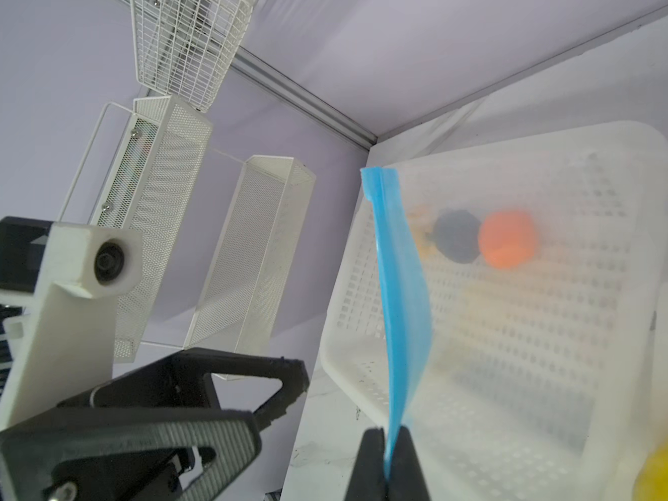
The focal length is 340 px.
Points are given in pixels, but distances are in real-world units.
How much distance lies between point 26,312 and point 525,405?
0.362m

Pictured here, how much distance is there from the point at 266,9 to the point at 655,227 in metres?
0.569

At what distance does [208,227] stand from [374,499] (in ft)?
2.027

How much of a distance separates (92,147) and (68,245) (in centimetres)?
48.8

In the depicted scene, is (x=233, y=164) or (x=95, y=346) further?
(x=233, y=164)

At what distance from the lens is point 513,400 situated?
1.019ft

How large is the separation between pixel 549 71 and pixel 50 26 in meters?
0.694

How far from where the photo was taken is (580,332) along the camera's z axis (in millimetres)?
273

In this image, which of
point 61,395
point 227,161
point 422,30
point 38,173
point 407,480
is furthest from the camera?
point 227,161

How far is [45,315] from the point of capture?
165mm

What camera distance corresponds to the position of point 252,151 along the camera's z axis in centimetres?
68.6

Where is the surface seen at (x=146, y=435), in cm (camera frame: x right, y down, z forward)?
(-6.5, 6.2, 13.2)

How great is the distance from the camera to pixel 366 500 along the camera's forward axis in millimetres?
67

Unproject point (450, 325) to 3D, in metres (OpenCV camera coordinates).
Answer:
(0.148, 0.087, 0.406)

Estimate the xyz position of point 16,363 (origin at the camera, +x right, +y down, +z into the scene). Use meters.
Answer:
(-0.130, 0.044, 0.163)

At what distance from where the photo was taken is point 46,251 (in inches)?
6.58

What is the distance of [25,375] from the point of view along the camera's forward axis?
16.3 cm

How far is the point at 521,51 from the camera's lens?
410 millimetres

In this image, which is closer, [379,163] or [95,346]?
[95,346]

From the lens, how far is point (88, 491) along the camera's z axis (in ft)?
0.448

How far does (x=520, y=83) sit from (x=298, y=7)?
33.0 cm

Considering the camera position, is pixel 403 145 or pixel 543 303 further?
pixel 403 145

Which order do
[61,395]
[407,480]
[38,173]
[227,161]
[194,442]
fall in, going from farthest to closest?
[227,161], [38,173], [61,395], [194,442], [407,480]
